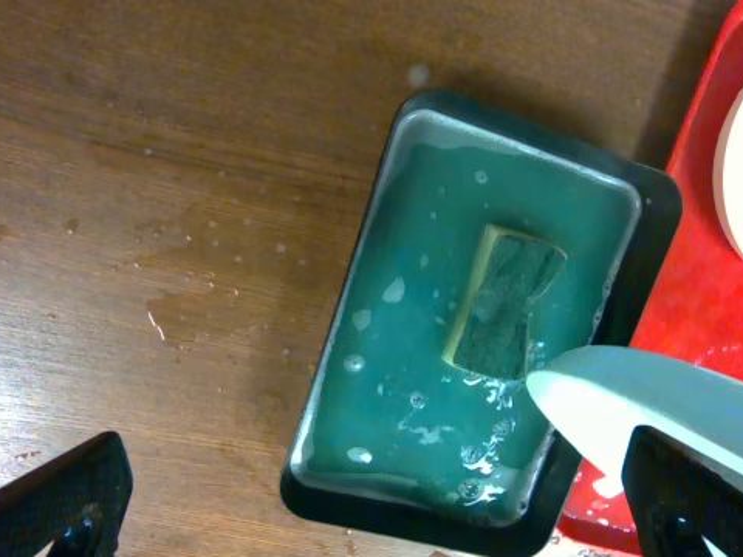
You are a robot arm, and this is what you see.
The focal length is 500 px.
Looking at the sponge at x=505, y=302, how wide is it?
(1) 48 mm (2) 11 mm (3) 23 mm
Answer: 1
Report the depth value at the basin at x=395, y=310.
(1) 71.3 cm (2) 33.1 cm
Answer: 2
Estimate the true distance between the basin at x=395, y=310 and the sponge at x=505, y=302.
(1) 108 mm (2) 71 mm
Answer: 2
